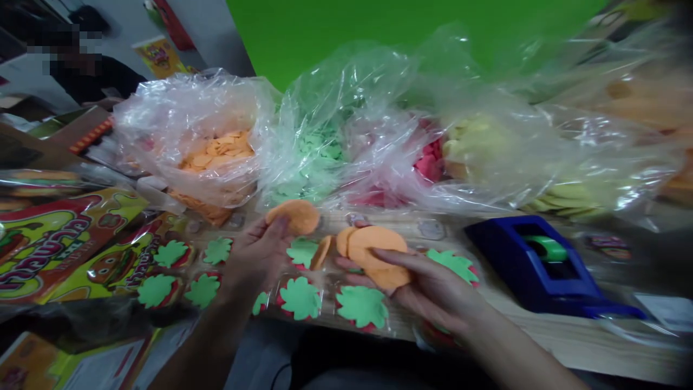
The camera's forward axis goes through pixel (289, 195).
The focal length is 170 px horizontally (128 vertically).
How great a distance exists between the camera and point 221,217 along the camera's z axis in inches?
16.09

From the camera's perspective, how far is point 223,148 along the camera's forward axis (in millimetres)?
480

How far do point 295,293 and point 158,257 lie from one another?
30.8 cm

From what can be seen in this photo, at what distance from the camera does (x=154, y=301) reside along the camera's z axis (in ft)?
1.021

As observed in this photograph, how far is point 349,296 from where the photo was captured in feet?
0.830

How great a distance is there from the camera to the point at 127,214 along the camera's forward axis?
307 millimetres

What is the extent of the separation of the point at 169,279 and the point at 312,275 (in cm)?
28.5

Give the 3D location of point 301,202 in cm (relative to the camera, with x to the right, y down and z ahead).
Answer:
(1.3, 1.0, 17.7)

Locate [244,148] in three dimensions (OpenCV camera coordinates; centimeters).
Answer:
(-11.9, -16.4, 45.5)

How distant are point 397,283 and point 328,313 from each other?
171 millimetres

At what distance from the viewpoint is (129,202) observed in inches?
12.05

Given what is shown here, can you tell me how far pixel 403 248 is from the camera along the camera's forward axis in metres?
0.179

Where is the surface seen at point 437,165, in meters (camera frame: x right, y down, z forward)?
(0.308, -0.080, 0.350)

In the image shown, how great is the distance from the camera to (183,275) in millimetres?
340

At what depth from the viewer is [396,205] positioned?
0.314 meters

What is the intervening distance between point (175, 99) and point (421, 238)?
709mm
